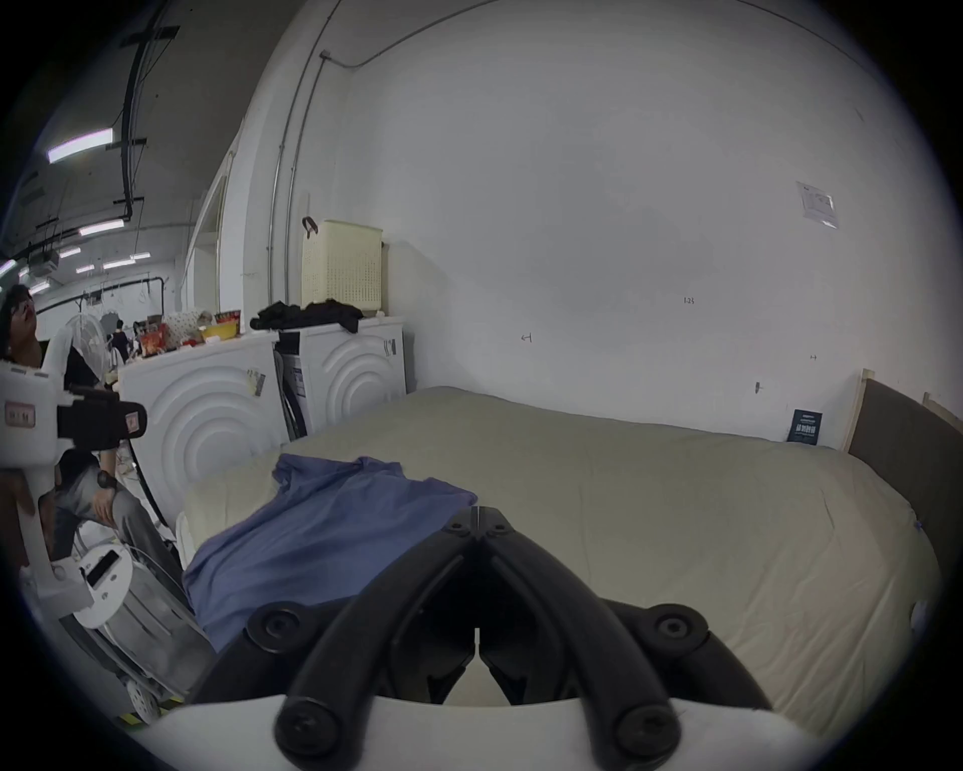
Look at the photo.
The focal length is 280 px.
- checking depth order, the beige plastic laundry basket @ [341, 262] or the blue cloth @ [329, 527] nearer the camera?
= blue cloth
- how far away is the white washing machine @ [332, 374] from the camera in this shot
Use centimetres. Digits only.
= 100.0
